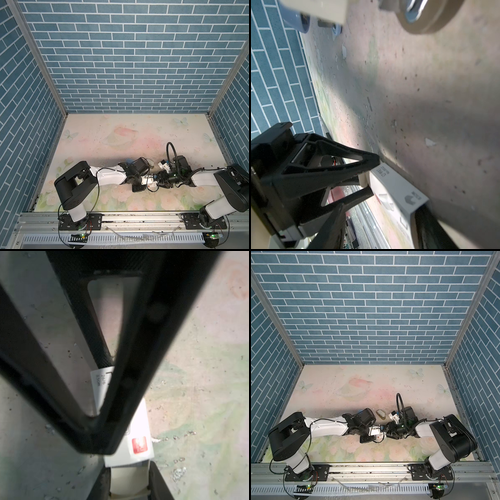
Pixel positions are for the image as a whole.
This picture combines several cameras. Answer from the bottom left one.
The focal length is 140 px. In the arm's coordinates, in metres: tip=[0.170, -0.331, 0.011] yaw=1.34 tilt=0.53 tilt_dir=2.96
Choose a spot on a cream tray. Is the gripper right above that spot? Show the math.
Cream tray: at (126, 484)
Spot straight below the gripper: (127, 468)
Offset right in the image ≈ 0.000 m
Offset up in the image ≈ -0.003 m
Image right, in the arm's axes = (cos(yaw), sin(yaw)) = (cos(1.34), sin(1.34)) = (0.229, 0.973)
Image up, in the arm's axes = (-sin(yaw), cos(yaw)) = (-0.973, 0.229)
Move = offset right × image right + offset up × image up = 0.000 × (0.229, 0.973) + (-0.003) × (-0.973, 0.229) = (0.003, -0.001) m
New position = tip + move = (0.170, -0.331) + (0.003, -0.001) = (0.173, -0.332) m
Length of the move = √(0.003² + (-0.001)²) = 0.003 m
Lined up (within 0.02 m)? 0.003 < 0.02, so yes
